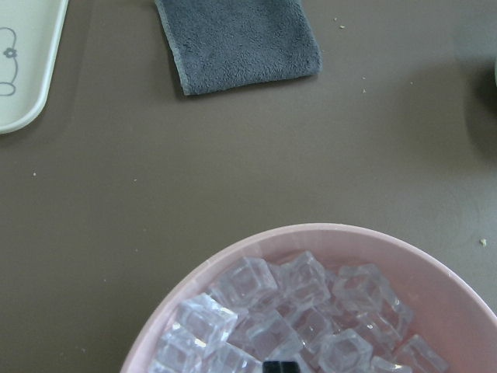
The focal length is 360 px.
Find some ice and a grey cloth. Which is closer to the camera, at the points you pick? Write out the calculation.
Ice: pixel (345, 353), depth ≈ 20.5 cm
Grey cloth: pixel (227, 43), depth ≈ 30.7 cm
Compare the depths: 20.5 < 30.7
Closer to the camera: ice
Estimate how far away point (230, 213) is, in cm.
27.8
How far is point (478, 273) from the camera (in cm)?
28.2
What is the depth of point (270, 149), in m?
0.296
